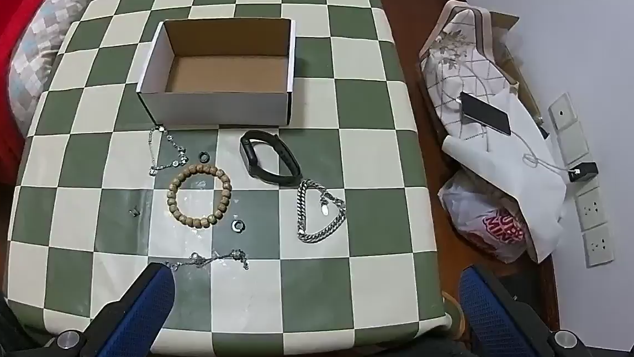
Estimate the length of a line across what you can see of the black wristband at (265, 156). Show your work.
Physical size ≈ 7.1 cm
Opposite edges: (240, 149), (299, 167)
Size in pixels = √((299 - 240)² + (167 - 149)²) = 62 px
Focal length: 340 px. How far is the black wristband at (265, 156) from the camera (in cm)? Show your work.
Depth = focal length × physical size / size in pixels = 340 × 7.1 / 62 = 38.9 cm
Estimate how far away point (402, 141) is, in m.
0.438
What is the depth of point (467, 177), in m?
0.818
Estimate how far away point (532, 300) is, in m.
0.781
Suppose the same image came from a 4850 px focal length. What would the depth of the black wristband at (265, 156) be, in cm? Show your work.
Depth = focal length × physical size / size in pixels = 4850 × 7.1 / 62 = 555.4 cm
